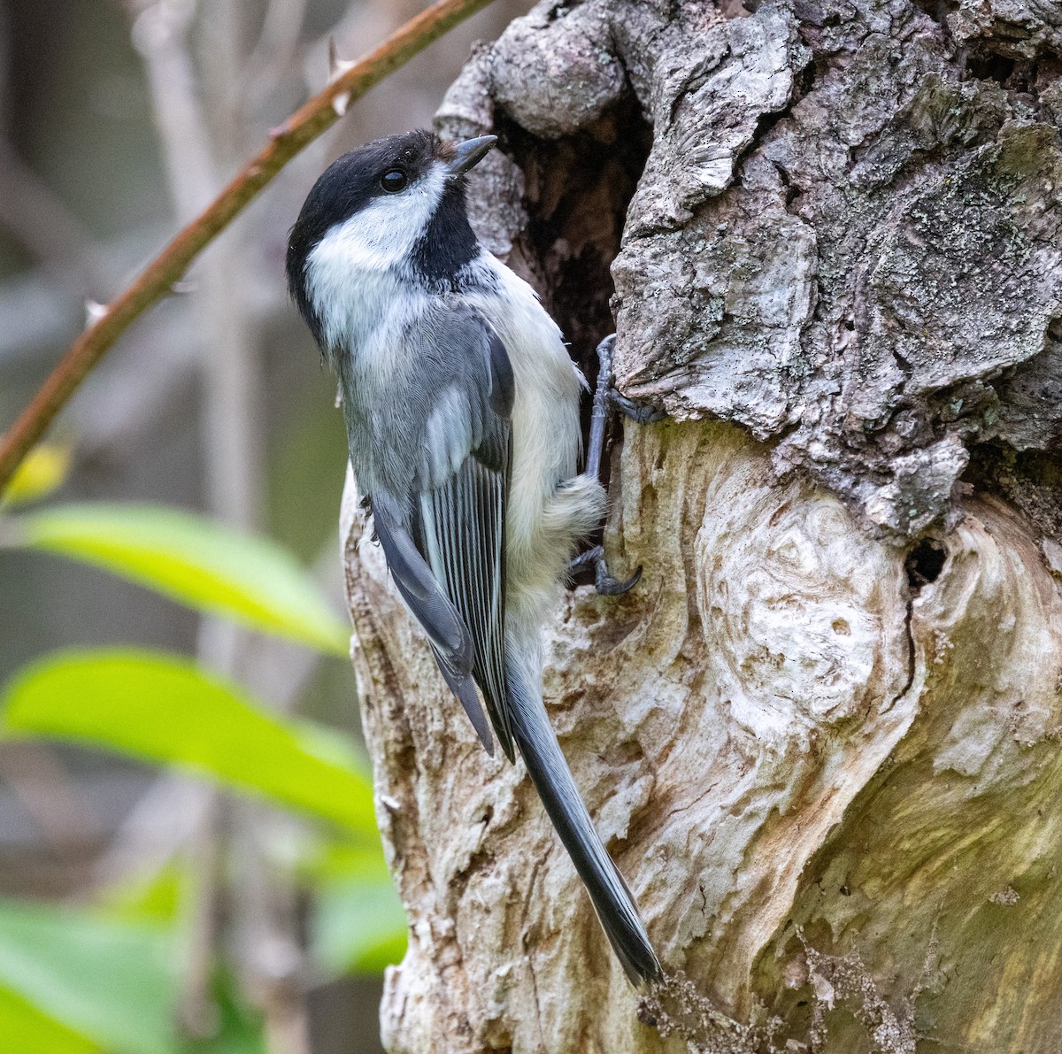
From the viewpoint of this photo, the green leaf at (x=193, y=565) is 0.260 meters away.
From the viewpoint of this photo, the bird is 0.249 meters away.
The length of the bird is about 0.122 meters.
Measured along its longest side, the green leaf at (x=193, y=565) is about 0.051 meters.
